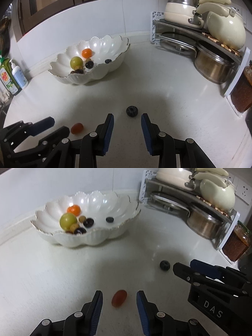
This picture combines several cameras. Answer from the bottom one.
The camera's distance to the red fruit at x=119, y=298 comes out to 0.162 m.
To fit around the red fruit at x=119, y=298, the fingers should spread 0.019 m.
